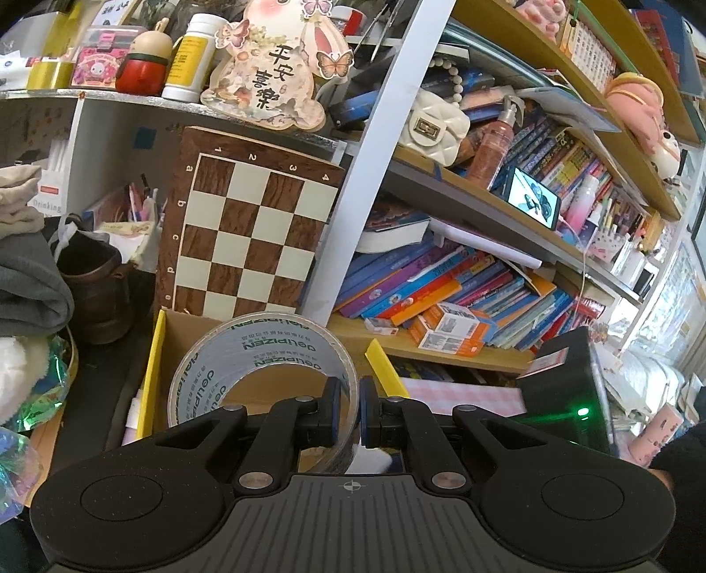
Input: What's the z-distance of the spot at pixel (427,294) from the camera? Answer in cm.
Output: ~58.7 cm.
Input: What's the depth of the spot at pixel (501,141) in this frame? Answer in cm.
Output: ~41.1 cm.
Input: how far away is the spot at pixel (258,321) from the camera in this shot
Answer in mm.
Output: ~148 mm.
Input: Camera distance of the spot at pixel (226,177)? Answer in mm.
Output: ~247 mm.
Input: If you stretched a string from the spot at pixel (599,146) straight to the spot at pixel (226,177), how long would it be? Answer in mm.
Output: ~673 mm.
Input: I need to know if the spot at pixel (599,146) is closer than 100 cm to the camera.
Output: Yes.
